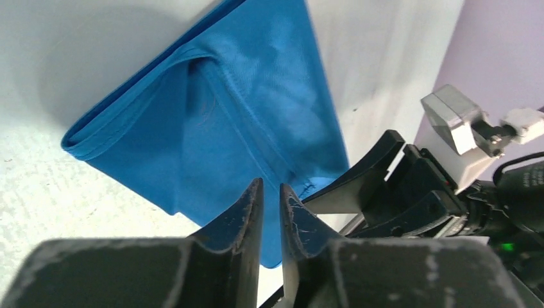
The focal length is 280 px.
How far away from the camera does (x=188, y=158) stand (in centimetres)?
18.4

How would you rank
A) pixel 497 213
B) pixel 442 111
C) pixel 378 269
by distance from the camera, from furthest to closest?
1. pixel 497 213
2. pixel 442 111
3. pixel 378 269

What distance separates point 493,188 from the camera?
0.831 feet

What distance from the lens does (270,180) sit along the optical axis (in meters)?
0.257

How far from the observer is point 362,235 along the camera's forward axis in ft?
0.776

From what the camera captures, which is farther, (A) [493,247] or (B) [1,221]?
(A) [493,247]

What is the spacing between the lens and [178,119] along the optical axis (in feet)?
0.521

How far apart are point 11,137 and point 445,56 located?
0.718 metres

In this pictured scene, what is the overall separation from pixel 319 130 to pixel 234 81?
0.110 m

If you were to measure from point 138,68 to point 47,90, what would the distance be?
40 millimetres

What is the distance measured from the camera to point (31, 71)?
0.111 m

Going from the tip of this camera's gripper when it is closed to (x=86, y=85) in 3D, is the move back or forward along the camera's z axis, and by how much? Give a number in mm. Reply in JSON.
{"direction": "back", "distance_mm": 23}

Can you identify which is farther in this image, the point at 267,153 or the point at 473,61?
the point at 473,61

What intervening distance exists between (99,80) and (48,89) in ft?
0.067

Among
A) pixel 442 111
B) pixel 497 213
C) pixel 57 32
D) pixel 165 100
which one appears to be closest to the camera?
pixel 57 32

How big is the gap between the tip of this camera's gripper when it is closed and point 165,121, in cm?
6.9

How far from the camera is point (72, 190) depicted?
5.53 inches

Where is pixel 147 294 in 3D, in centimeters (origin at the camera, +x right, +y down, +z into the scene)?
(-1.4, 1.5, 3.0)

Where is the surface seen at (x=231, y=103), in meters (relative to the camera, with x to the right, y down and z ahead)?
(-0.029, -0.036, 0.191)

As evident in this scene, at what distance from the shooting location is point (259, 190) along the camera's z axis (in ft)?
0.413

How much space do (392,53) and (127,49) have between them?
33.9cm

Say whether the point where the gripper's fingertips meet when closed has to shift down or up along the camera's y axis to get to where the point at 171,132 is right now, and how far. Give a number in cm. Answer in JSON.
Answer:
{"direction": "up", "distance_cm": 3.1}

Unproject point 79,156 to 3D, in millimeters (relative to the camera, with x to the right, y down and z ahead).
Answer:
(-92, 0, 130)

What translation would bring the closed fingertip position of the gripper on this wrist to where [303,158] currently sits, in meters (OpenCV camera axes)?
(0.032, -0.014, 0.131)

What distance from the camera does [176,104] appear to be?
154 millimetres

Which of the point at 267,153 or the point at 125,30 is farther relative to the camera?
the point at 267,153

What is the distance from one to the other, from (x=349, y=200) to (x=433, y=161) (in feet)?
0.287
